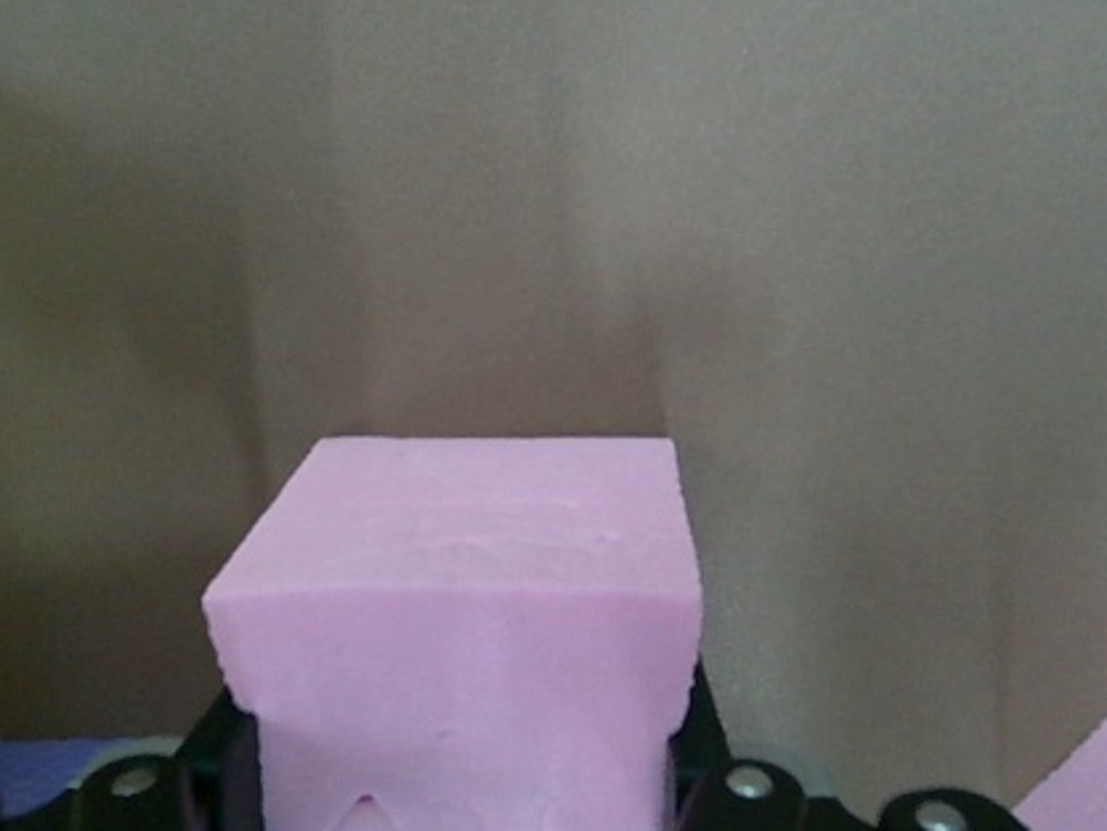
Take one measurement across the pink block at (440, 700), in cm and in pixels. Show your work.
True size ≈ 5.8 cm
Endpoints: (237, 700), (686, 700)
Size in pixels = 686 − 237 = 449 px
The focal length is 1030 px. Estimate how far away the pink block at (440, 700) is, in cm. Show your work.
Depth = focal length × true size ÷ size in pixels = 1030 × 5.8 ÷ 449 = 13.3 cm
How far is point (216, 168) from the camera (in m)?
0.17
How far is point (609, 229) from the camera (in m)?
0.17
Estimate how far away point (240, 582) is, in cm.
12.4
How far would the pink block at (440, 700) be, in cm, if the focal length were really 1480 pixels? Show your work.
Depth = focal length × true size ÷ size in pixels = 1480 × 5.8 ÷ 449 = 19.1 cm
